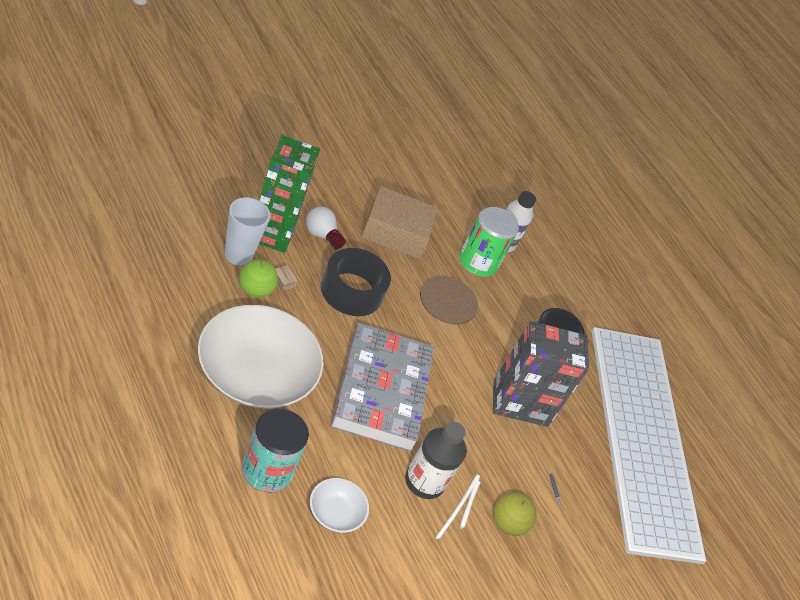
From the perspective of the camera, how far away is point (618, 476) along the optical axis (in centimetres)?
171.8

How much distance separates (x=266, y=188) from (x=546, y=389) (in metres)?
0.545

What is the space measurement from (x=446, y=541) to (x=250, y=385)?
0.372 metres

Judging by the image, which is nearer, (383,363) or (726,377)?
(383,363)

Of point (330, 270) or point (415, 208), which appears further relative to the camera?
point (415, 208)

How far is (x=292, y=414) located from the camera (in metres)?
1.495

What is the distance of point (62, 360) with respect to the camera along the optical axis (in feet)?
5.157

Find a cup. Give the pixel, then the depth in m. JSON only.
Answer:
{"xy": [245, 229], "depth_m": 1.708}

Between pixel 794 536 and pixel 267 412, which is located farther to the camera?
pixel 794 536

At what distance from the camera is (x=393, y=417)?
1642 millimetres

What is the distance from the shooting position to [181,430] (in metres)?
1.556

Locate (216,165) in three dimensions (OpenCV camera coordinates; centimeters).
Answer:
(-32.4, -23.8, 191.7)

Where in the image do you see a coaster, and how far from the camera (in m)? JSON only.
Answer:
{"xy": [449, 300], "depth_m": 1.867}

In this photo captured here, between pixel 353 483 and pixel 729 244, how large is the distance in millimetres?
1048

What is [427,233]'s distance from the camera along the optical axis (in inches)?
74.28

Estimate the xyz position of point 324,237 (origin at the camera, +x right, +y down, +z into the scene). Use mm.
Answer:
(-129, -107, 1850)

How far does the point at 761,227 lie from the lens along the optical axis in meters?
2.269

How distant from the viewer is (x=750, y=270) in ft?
7.109

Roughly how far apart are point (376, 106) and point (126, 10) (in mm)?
521
